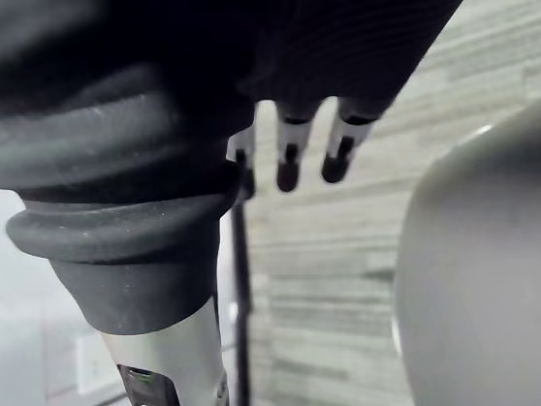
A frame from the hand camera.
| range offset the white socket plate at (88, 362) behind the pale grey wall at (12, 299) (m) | 0.062 |
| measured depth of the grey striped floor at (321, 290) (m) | 0.661 |
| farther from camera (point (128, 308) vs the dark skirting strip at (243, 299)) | dark skirting strip at (243, 299) |
